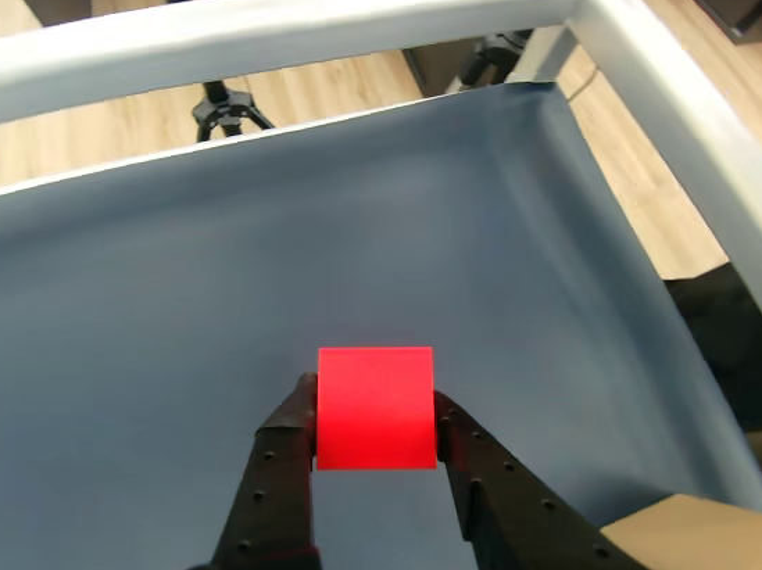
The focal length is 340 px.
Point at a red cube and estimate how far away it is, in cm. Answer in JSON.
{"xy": [374, 408], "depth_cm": 11.4}
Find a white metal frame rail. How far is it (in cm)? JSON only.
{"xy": [676, 86], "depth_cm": 19.7}
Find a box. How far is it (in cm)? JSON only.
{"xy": [704, 536], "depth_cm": 16.7}
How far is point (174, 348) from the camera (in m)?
0.224
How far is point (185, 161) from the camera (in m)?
0.265
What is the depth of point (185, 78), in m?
0.208
